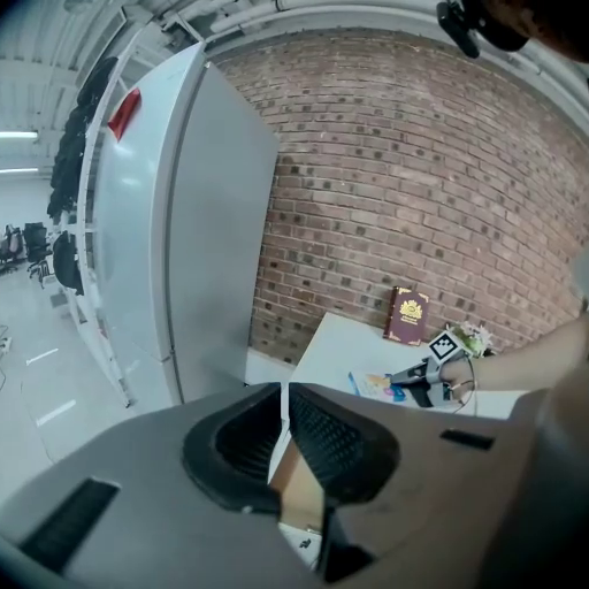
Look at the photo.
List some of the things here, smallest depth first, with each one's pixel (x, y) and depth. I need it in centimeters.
1. white refrigerator: [182, 196], 35.3 cm
2. dark red book: [407, 315], 61.6 cm

